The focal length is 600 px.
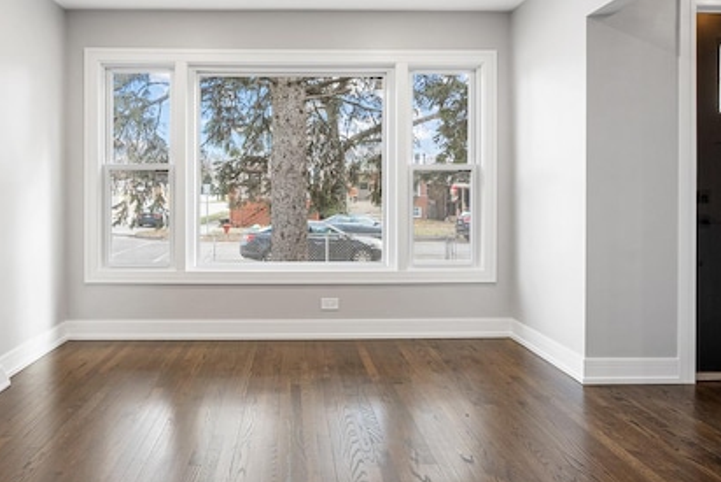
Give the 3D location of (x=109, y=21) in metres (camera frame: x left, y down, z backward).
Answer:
(2.02, -1.76, -4.59)

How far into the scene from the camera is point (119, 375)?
12.5ft

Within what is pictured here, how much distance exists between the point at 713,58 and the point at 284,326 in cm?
353

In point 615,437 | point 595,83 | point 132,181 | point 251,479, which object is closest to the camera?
point 251,479

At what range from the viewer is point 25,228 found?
3.93 metres

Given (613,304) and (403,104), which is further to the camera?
(403,104)

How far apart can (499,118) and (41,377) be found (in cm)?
391

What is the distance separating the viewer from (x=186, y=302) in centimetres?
481

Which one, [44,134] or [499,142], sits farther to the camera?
[499,142]

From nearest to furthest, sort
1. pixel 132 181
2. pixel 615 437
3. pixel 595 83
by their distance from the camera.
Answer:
1. pixel 615 437
2. pixel 595 83
3. pixel 132 181

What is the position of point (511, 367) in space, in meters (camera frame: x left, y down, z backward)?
(-1.01, 0.84, -4.25)

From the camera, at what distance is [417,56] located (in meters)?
4.91

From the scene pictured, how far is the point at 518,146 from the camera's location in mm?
4925

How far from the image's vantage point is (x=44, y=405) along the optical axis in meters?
3.24

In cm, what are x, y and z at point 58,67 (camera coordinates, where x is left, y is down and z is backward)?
(235, -135, -443)

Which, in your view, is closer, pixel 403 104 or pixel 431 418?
pixel 431 418

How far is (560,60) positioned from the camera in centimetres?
415

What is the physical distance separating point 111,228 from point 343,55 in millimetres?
2388

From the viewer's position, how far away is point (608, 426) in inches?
128

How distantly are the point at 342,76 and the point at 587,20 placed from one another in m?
1.98

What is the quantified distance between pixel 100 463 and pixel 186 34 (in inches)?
133

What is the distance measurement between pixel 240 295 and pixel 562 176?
8.46 ft

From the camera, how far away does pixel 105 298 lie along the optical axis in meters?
4.74
